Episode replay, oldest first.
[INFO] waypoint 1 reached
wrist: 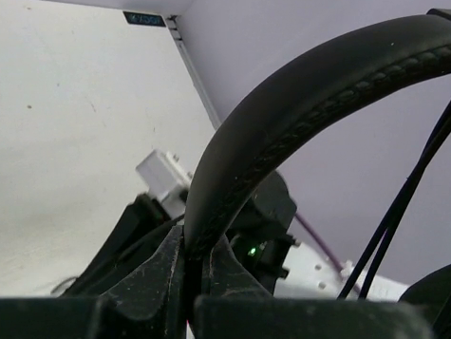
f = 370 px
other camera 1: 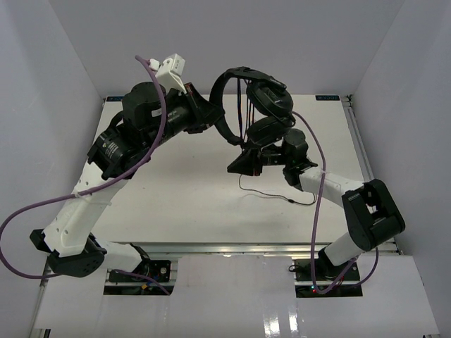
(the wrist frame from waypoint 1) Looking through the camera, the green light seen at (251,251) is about 15.5 inches away.
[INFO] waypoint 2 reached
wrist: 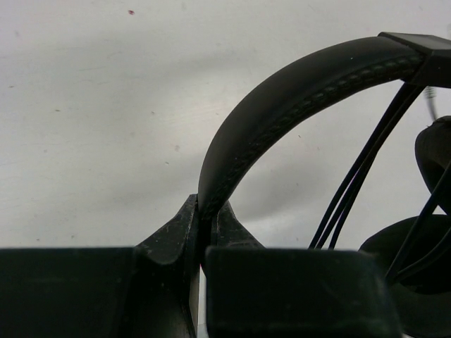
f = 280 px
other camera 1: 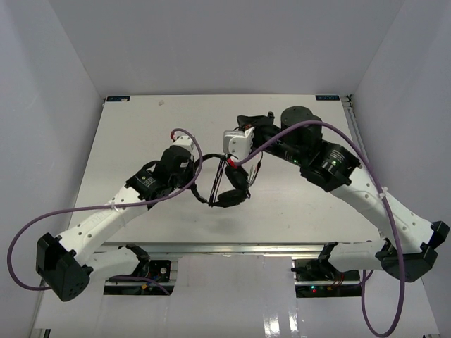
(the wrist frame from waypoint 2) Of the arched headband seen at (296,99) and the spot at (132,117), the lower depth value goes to the arched headband seen at (296,99).
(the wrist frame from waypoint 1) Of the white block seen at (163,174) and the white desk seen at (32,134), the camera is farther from the white desk.
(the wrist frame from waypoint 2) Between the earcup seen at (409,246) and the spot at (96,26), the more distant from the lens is the spot at (96,26).
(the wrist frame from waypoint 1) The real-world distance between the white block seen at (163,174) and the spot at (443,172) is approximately 21.8 inches.
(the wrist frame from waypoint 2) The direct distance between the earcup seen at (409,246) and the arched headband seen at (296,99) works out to 5.4 inches.
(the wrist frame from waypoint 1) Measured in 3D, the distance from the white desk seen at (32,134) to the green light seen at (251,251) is 16.5 inches.
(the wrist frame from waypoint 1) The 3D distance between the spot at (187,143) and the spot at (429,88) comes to 18.2 inches.
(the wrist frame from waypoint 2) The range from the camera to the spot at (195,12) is 11.7 inches.
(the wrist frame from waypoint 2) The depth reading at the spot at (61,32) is 10.9 inches.
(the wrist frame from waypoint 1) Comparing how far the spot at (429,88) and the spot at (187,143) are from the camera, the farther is the spot at (187,143).
